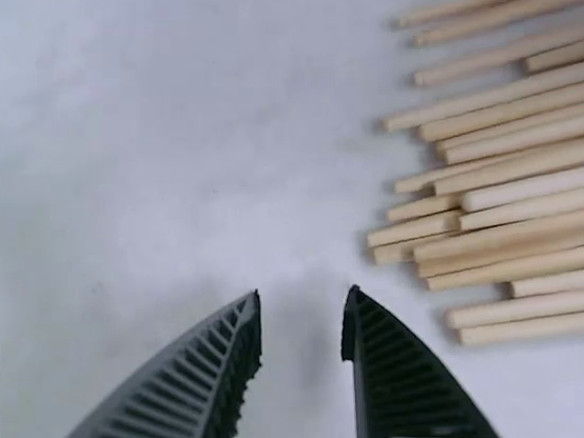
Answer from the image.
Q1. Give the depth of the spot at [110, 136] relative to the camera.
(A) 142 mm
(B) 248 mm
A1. A

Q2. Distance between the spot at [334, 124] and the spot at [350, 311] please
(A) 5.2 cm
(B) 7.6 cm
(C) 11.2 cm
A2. A

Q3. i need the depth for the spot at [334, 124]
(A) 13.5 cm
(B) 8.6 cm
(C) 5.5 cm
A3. A

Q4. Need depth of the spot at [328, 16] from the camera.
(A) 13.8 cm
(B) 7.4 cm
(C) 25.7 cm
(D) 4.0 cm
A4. A

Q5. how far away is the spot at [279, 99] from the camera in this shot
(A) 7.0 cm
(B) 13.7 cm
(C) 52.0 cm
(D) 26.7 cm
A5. B

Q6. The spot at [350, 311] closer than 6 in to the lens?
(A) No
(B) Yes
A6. B

